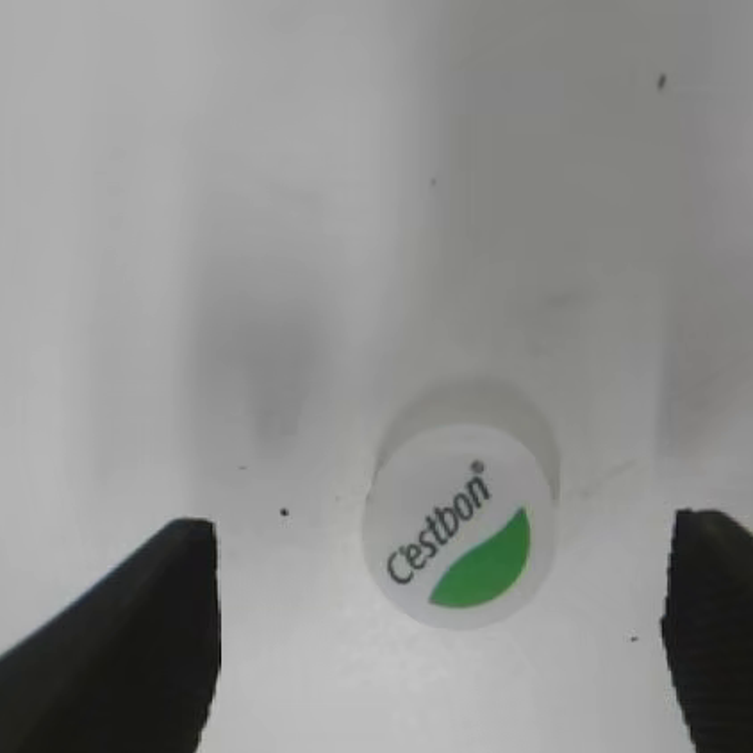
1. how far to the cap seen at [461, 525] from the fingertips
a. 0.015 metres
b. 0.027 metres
a. 0.015 metres
